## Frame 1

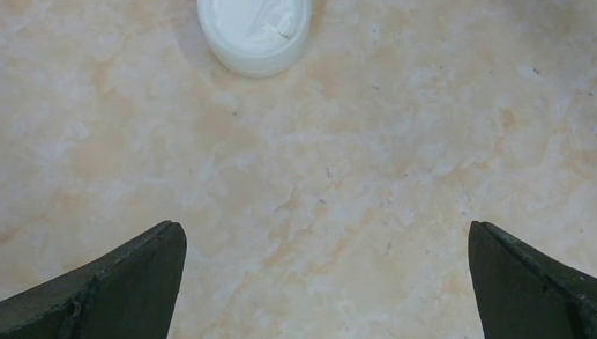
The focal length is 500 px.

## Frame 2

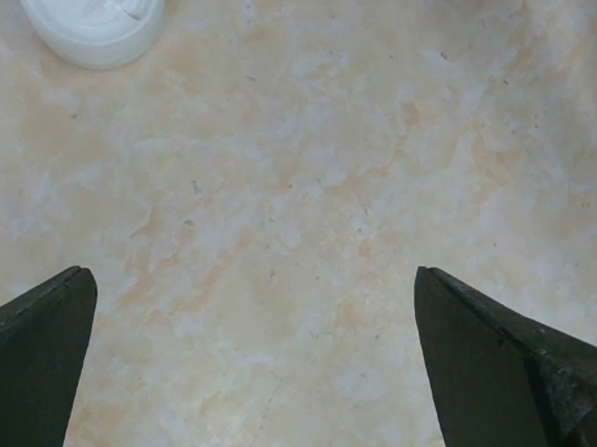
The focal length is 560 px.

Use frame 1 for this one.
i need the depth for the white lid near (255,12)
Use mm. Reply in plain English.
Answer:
Roughly 419 mm.
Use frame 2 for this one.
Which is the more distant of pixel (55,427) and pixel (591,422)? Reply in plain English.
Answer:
I think pixel (55,427).
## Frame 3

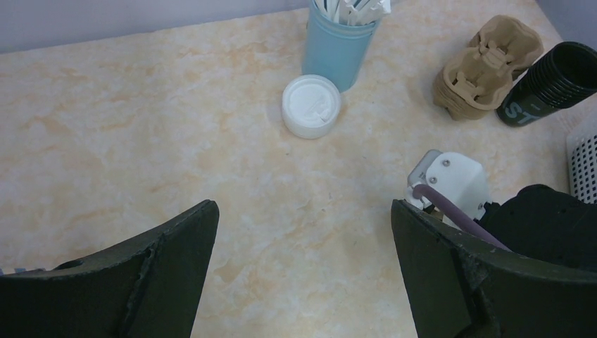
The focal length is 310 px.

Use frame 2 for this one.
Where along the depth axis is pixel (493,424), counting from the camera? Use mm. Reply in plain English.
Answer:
About 105 mm.
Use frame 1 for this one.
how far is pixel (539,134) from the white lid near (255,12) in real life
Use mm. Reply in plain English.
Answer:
Straight line: 279 mm.
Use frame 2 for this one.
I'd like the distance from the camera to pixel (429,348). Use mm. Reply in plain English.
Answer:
It's roughly 142 mm from the lens.
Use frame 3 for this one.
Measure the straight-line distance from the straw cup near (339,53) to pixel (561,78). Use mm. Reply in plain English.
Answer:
Estimated: 327 mm.
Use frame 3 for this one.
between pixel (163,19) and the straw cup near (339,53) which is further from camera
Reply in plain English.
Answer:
Pixel (163,19) sits farther back.
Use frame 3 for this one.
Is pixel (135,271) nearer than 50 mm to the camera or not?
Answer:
no
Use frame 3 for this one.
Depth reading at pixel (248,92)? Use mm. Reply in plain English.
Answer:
538 mm from the camera.
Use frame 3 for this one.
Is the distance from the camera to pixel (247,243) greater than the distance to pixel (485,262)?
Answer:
yes
